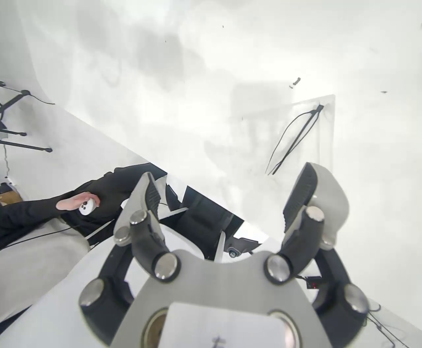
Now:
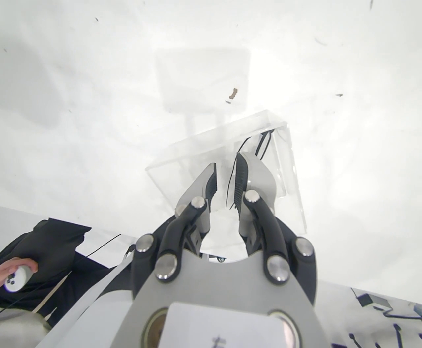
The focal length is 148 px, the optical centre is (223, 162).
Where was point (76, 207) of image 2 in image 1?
[159, 150]
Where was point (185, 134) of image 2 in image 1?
[252, 107]
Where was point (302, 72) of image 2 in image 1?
[355, 69]
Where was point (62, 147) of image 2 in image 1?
[169, 104]
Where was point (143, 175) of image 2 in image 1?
[212, 133]
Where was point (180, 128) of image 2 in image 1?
[250, 102]
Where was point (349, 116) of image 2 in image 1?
[391, 110]
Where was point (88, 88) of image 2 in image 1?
[201, 67]
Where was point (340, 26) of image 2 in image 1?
[391, 40]
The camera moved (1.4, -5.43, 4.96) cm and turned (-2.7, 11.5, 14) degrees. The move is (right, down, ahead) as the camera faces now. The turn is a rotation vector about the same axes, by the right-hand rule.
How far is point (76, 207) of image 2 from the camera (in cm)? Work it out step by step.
In image 1: (159, 150)
Lens distortion: small
Without the rotation = (159, 150) rotated by (2.7, -11.5, -14) degrees = (118, 163)
Parallax in y = 163 − 207 = -44 px
Pixels from centre = 163 − 162 = 1 px
Depth = (focal length × move down − pixels from centre × move ahead) ÷ parallax = (148 × (-5.43) − 1 × 4.96) ÷ (-44) = (-803.64 − 4.96) ÷ (-44) = -808.6 ÷ (-44) = 18.4 cm
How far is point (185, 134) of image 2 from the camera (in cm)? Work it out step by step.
In image 1: (252, 107)
Lens distortion: small
Without the rotation = (252, 107) rotated by (2.7, -11.5, -14) degrees = (207, 98)
Parallax in y = 98 − 134 = -36 px
Pixels from centre = 98 − 162 = -64 px
Depth = (focal length × move down − pixels from centre × move ahead) ÷ parallax = (148 × (-5.43) − (-64) × 4.96) ÷ (-36) = (-803.64 − (-317.44)) ÷ (-36) = -486.2 ÷ (-36) = 13.5 cm
